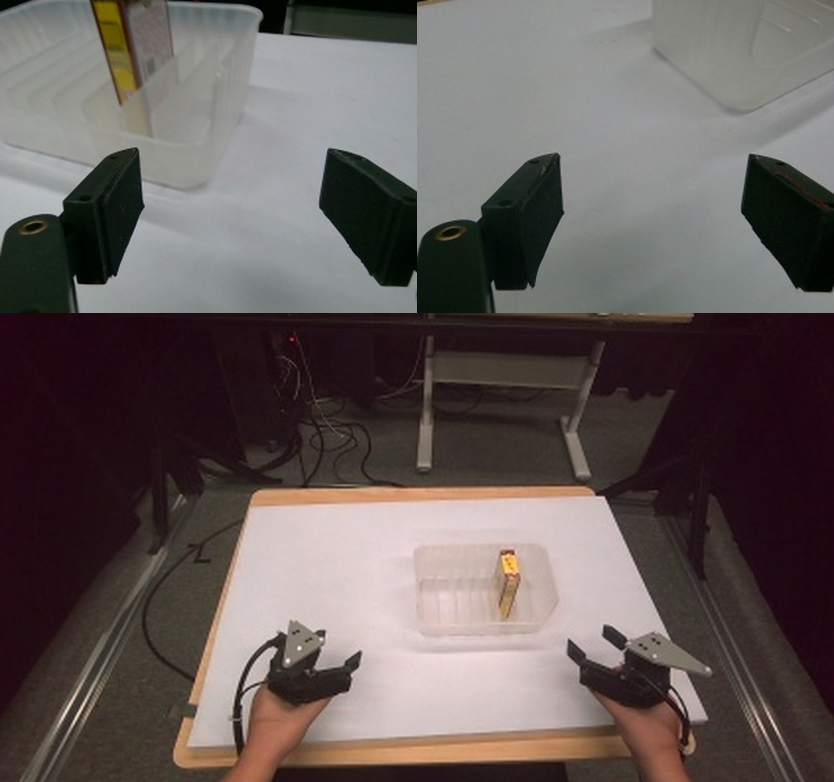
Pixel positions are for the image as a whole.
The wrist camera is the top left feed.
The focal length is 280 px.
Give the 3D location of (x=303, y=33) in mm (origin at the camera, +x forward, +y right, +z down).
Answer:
(1644, 550, -717)

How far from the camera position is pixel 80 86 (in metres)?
0.216

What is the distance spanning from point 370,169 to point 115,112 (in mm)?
185

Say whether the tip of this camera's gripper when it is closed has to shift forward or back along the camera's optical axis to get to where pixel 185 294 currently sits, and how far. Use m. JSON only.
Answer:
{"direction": "forward", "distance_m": 0.046}

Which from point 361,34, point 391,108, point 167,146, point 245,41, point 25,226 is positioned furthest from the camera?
point 361,34

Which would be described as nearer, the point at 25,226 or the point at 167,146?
the point at 25,226

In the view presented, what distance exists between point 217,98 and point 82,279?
11.8 cm

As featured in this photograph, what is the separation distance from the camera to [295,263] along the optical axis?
0.170m

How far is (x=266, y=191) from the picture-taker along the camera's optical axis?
0.690 ft

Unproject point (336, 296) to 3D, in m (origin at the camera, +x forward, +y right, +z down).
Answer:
(0.155, 0.070, 0.077)

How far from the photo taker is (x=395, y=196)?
6.9 centimetres

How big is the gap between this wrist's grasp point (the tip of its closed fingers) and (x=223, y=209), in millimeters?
93

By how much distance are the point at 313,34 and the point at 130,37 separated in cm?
170.1

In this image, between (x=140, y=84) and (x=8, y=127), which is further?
(x=8, y=127)

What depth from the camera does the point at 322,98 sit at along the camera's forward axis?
30.0cm

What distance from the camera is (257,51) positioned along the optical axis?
0.394 m

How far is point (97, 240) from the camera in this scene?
0.068m

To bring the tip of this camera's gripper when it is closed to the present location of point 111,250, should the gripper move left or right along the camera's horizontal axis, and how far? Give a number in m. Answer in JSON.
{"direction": "left", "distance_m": 0.033}

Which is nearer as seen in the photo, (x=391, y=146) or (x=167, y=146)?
(x=167, y=146)

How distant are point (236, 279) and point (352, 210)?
10.0cm

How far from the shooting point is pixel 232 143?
0.827 ft

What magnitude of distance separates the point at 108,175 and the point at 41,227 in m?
0.021

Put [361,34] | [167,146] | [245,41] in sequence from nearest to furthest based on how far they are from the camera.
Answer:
[167,146] → [245,41] → [361,34]

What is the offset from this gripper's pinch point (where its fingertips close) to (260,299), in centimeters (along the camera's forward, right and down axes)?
(4.3, 2.0, 7.2)

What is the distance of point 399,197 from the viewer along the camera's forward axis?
68mm

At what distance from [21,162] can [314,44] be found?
39.2 centimetres

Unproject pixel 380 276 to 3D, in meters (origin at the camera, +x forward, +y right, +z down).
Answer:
(0.073, 0.045, 0.031)
